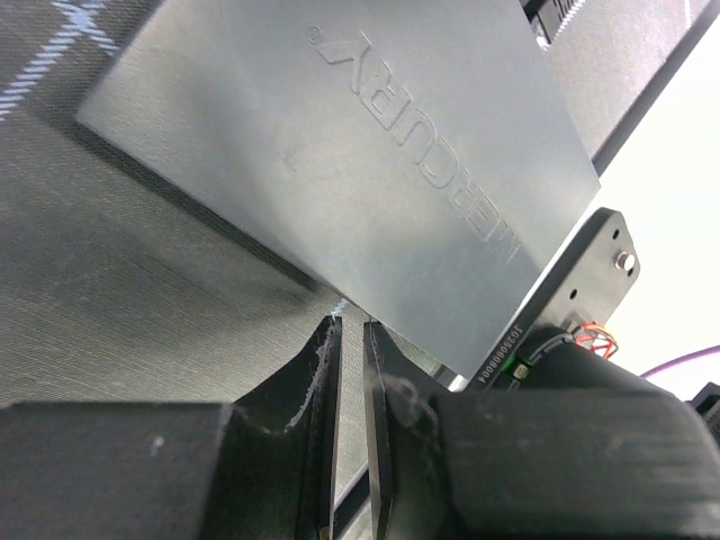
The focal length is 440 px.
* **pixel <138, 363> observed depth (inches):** 5
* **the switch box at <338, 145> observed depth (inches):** 4
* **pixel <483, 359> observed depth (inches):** 7
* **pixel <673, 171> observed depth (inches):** 10
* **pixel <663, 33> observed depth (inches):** 8
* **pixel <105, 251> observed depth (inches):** 4
